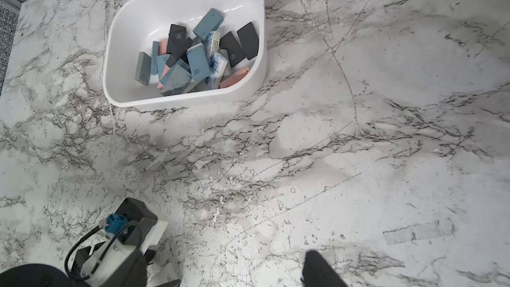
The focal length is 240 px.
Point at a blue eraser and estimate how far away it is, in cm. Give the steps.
Position in the image: (211, 20)
Opposite edges: (198, 37), (219, 12)
Apparent span = √((219 - 198)² + (37 - 12)²) = 33 px
Actual span ≈ 4.9 cm
Depth = focal length × actual span / apparent span = 240 × 4.9 / 33 = 35.6 cm
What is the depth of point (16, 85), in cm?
58.8
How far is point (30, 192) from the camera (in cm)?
48.5
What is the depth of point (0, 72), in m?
0.622
